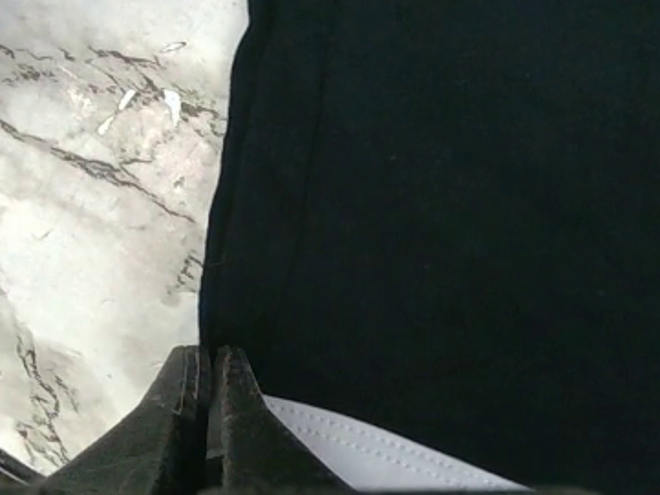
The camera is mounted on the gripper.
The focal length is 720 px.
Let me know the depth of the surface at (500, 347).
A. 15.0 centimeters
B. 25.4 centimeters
A
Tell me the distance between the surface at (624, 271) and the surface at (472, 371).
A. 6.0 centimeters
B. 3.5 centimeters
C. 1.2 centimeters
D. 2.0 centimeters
B
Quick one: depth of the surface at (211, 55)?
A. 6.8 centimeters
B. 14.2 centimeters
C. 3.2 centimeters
B
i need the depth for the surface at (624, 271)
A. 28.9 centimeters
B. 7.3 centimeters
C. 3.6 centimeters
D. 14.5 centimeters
D
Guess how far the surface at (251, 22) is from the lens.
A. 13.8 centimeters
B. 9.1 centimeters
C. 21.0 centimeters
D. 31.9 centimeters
A
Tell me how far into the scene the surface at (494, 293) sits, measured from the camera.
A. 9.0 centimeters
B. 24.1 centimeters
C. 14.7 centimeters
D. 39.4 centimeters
C
